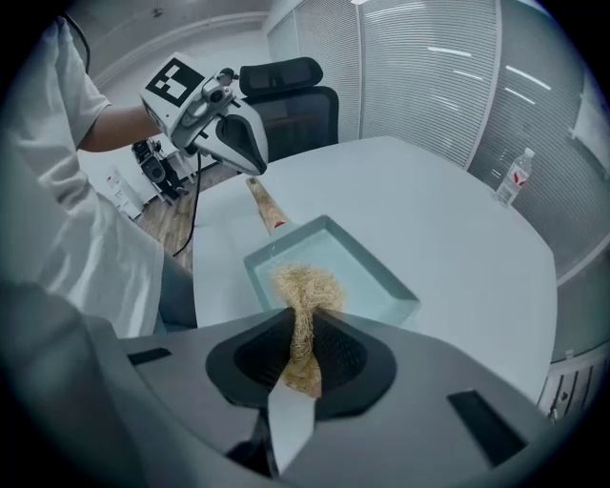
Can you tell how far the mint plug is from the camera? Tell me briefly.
I don't see any mint plug in this image.
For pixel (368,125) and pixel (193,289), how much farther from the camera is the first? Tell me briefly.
Depth-wise, pixel (368,125) exceeds pixel (193,289) by 76.2 centimetres.
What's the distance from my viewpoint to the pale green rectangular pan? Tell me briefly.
The range from the camera to the pale green rectangular pan is 17.8 centimetres.
